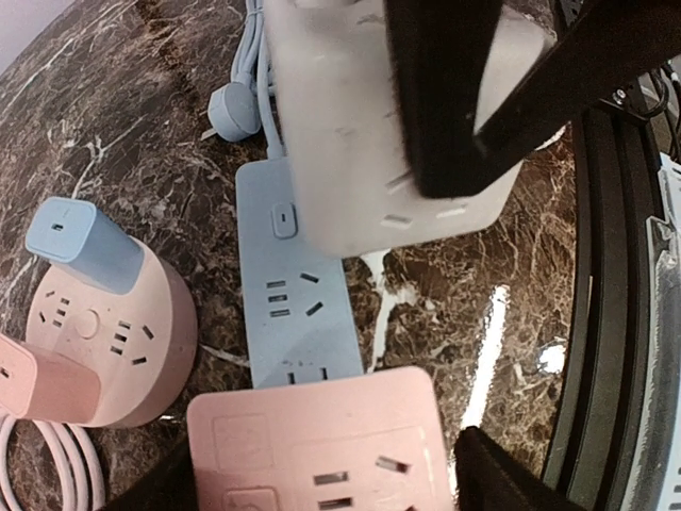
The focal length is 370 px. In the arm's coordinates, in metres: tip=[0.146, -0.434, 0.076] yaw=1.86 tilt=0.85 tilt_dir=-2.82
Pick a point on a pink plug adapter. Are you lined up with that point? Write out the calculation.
Pink plug adapter: pixel (348, 444)
Spot straight below the gripper: (340, 450)
Gap right in the picture ≈ 0.002 m
Gap up in the picture ≈ 0.004 m
Picture right, in the arm's axes = (cos(yaw), sin(yaw)) = (cos(1.86), sin(1.86)) = (-0.285, 0.958)
Picture up, in the arm's axes = (-sin(yaw), cos(yaw)) = (-0.958, -0.285)
Move = gap right × picture right + gap up × picture up = 0.002 × (-0.285, 0.958) + 0.004 × (-0.958, -0.285) = (-0.004, 0.001) m
New position = tip + move = (0.146, -0.434) + (-0.004, 0.001) = (0.142, -0.433) m
Distance to move = √((-0.004)² + 0.001²) = 0.004 m
Lined up (within 0.02 m)? 0.004 < 0.02, so yes
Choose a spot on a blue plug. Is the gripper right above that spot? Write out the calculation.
Blue plug: pixel (71, 234)
Spot straight below the gripper: (340, 450)
Gap right in the picture ≈ -0.105 m
Gap up in the picture ≈ 0.070 m
Picture right, in the arm's axes = (cos(yaw), sin(yaw)) = (cos(1.86), sin(1.86)) = (-0.285, 0.958)
Picture up, in the arm's axes = (-sin(yaw), cos(yaw)) = (-0.958, -0.285)
Move = gap right × picture right + gap up × picture up = -0.105 × (-0.285, 0.958) + 0.070 × (-0.958, -0.285) = (-0.037, -0.121) m
New position = tip + move = (0.146, -0.434) + (-0.037, -0.121) = (0.109, -0.555) m
Distance to move = √((-0.037)² + (-0.121)²) = 0.127 m
Lined up (within 0.02 m)? 0.127 ≥ 0.02, so no
